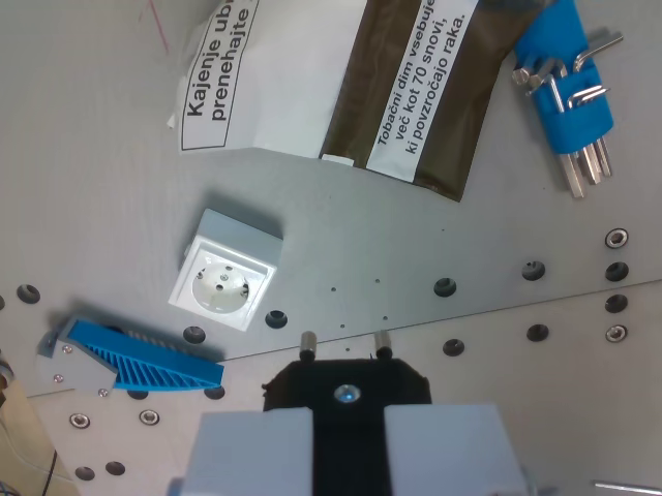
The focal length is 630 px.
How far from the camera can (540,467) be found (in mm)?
595

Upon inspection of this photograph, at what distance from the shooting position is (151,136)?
44.7cm

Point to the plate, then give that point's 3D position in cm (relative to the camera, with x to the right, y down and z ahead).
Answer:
(445,286), at (9.0, 2.7, 50.4)

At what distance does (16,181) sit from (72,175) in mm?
42

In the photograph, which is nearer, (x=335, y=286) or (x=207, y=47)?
(x=207, y=47)

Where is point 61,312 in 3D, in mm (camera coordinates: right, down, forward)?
(-213, 48, 511)

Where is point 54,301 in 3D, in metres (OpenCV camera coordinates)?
(-0.217, 0.039, 0.507)

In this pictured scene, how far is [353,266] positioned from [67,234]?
0.704 ft

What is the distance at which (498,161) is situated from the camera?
0.457 m

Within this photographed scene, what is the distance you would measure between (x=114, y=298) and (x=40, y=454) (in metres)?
1.420

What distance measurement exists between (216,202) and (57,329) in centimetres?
16.8

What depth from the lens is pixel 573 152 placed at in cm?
43.2

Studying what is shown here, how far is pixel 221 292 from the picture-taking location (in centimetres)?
46.5

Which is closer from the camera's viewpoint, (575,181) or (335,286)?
(575,181)

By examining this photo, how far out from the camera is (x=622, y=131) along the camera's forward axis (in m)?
0.449

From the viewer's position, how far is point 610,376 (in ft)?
1.797

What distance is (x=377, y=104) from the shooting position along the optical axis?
432mm

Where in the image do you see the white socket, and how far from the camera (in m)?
(222, 277), 0.461 m

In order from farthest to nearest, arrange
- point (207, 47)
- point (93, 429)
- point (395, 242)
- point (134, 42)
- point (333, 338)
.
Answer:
point (93, 429) → point (333, 338) → point (395, 242) → point (134, 42) → point (207, 47)
